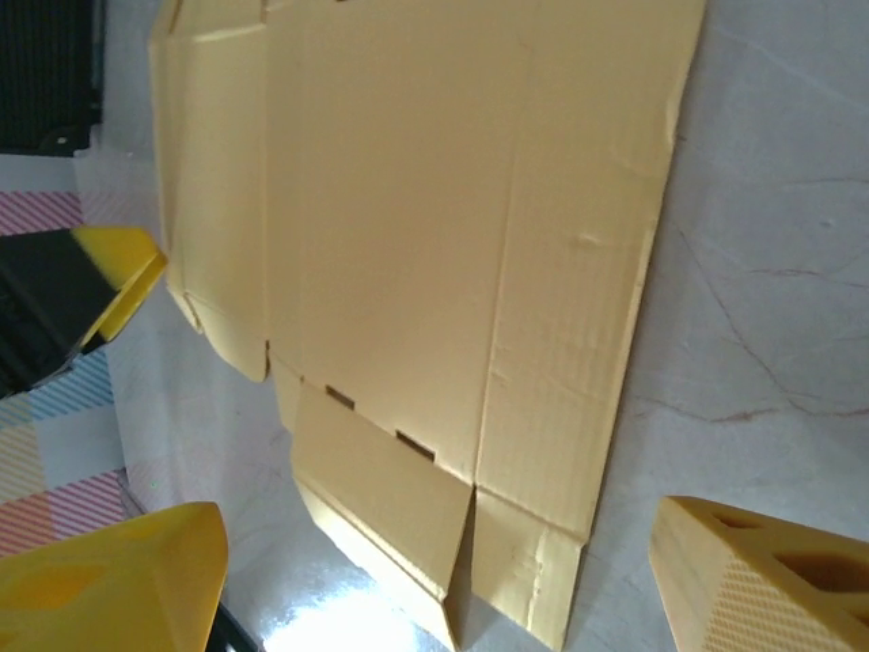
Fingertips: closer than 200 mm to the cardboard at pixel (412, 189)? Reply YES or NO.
YES

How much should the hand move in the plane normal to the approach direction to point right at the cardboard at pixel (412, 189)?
left by 7 mm, up by 35 mm

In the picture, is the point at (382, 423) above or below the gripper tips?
above

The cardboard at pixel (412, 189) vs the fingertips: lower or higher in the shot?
higher

